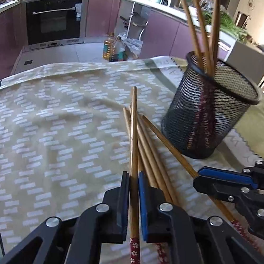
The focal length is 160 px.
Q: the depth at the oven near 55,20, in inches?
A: Around 61.9 in.
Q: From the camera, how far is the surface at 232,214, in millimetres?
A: Looks like 139 mm.
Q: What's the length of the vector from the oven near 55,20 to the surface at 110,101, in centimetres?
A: It comes to 219.8 cm.
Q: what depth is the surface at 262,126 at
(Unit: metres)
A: It's roughly 0.263 m from the lens.
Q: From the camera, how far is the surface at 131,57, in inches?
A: The surface at 131,57 sits about 62.9 in away.
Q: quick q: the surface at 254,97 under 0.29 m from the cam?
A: Yep
